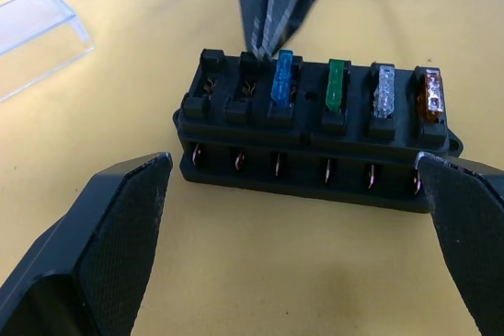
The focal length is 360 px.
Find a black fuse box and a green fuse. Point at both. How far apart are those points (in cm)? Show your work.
Black fuse box: pixel (303, 149), depth ≈ 11.7 cm
Green fuse: pixel (334, 98), depth ≈ 11.5 cm
Difference across the image ≈ 1.9 cm
Depth difference = 11.7 − 11.5 = 0.2 cm
Distance = √(difference across the image² + depth difference²) = √(1.9² + 0.2²) = 1.9 cm
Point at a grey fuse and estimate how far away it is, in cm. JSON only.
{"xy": [384, 90], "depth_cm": 11.5}
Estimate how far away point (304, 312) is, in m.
0.108
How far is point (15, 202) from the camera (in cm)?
13.5
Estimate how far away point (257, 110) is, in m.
0.122
